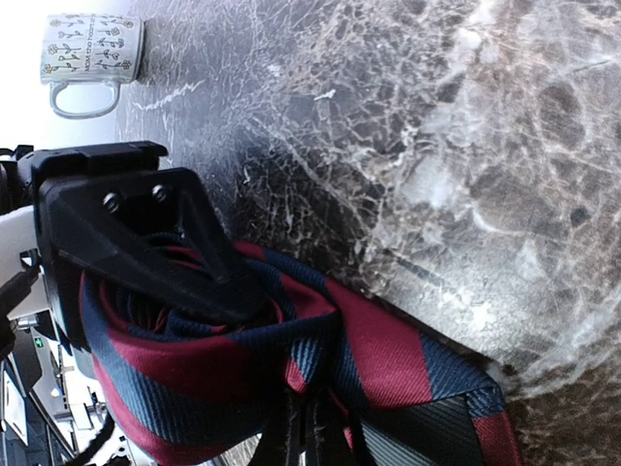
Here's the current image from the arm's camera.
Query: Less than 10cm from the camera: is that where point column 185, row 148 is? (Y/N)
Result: N
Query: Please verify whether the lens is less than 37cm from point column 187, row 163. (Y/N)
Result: Y
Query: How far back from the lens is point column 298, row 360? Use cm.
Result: 7.6cm
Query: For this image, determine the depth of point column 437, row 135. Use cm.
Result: 5.9cm
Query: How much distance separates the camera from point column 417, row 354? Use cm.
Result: 6.3cm
